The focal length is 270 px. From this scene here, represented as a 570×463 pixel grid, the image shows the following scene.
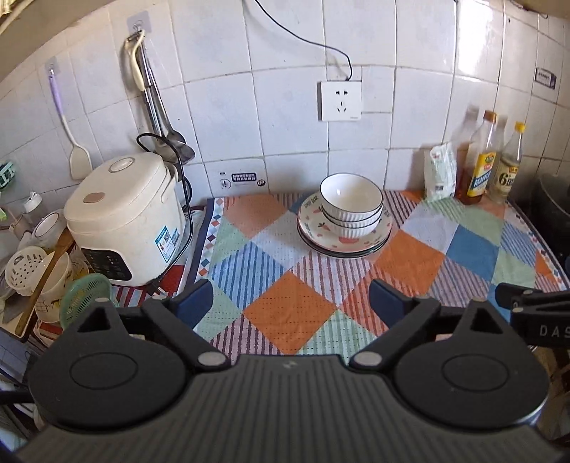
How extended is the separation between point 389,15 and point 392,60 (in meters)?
0.102

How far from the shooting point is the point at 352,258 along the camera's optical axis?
0.519 metres

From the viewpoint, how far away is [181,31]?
16.04 inches

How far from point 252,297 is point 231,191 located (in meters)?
0.309

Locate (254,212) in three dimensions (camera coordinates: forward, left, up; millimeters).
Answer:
(644, 79, 19)

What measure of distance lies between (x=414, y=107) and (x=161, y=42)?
0.575 meters

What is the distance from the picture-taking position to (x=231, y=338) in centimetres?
41.3

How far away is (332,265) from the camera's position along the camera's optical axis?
514mm

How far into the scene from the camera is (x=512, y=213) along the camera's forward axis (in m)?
0.565

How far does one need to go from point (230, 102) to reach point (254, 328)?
453 millimetres

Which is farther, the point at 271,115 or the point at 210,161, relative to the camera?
the point at 210,161

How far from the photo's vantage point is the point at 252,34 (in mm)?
425

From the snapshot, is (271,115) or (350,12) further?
(271,115)

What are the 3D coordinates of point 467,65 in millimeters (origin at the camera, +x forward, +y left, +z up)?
(429, -415, 358)

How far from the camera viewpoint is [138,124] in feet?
1.765

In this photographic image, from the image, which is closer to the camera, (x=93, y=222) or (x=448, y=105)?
(x=93, y=222)

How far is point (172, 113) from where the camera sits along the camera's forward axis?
1.745 feet
